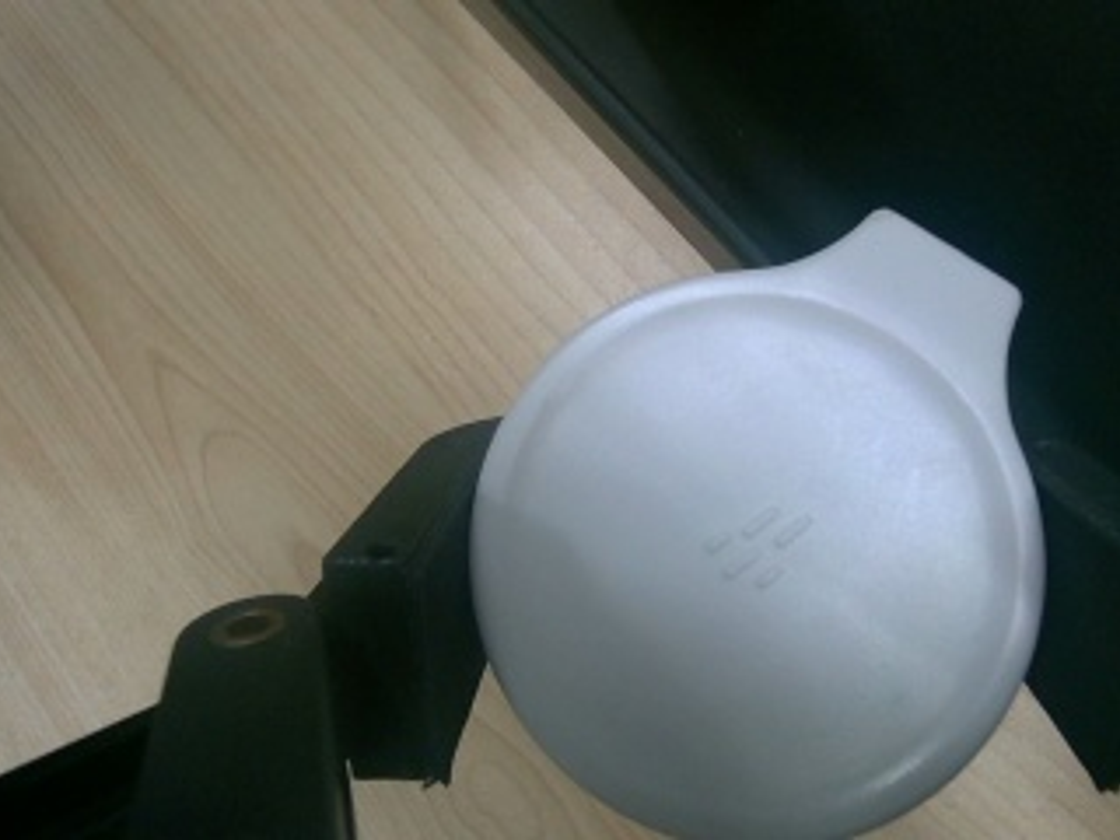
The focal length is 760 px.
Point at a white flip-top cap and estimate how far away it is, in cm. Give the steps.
Pixel: (757, 540)
Opposite edges: (475, 562), (1035, 507)
Size in the image = √((1035 − 475)² + (562 − 507)²) = 563 px
Real size ≈ 6.0 cm
Distance from the camera = focal length × real size ÷ size in the image = 760 × 6.0 ÷ 563 = 8.1 cm
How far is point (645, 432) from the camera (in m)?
0.083
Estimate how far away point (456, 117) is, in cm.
33.3
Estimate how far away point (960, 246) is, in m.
0.289
